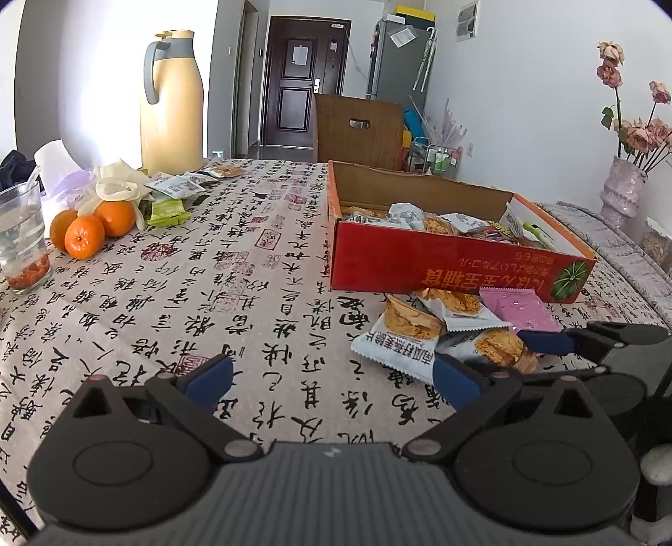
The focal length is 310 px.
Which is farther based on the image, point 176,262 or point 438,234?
point 176,262

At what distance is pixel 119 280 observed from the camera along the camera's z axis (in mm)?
265

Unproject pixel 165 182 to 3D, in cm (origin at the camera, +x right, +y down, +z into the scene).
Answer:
(-24.6, -14.3, 39.7)

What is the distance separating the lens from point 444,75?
217.7 centimetres

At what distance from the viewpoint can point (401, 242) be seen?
26.6cm

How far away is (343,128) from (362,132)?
0.083 meters

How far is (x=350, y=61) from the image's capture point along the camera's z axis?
3.814m

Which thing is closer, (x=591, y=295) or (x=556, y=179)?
(x=591, y=295)

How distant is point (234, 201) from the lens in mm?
458

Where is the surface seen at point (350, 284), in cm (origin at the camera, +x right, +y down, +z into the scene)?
(1.6, 0.4, 29.3)

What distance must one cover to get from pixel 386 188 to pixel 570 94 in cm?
116.9

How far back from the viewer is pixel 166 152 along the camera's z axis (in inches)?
20.52

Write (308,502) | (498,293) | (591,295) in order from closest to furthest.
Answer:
(308,502) < (498,293) < (591,295)

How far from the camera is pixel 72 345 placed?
0.187m

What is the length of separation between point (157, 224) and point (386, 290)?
29.7cm

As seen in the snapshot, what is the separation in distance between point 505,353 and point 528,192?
139.0 cm

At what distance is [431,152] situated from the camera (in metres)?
1.975

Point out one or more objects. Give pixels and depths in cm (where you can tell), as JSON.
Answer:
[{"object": "glass", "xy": [21, 240]}, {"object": "pink packet", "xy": [517, 311], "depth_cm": 26.7}, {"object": "red cardboard box", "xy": [424, 261], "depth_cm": 27.8}, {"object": "yellow jug", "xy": [172, 105], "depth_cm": 47.8}]
